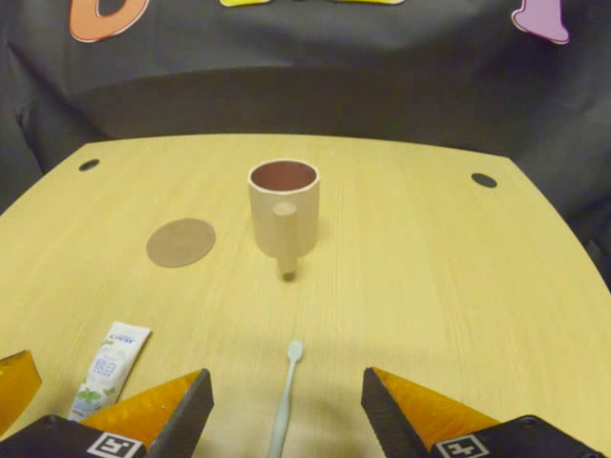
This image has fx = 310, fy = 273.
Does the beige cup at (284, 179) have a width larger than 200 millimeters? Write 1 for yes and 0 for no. 0
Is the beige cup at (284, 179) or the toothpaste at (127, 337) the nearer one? The toothpaste.
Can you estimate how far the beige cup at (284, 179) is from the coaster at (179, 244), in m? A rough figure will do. About 0.16 meters.
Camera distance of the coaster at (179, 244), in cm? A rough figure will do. About 39 centimeters.
